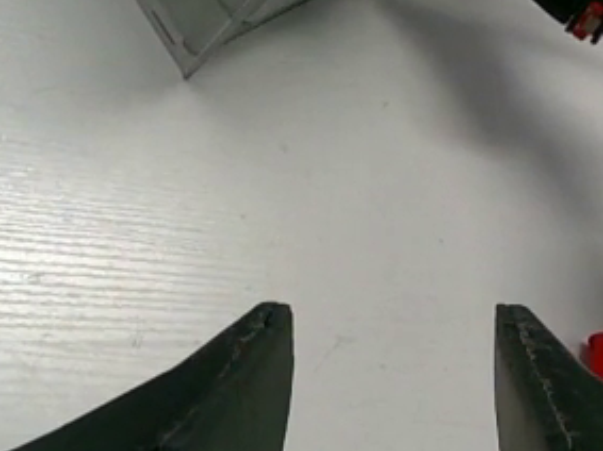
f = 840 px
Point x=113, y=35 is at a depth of 40 cm.
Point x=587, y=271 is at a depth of 50 cm.
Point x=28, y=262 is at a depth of 36 cm.
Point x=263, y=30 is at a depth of 44 cm.
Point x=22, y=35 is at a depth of 39 cm.
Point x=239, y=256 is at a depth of 41 cm.
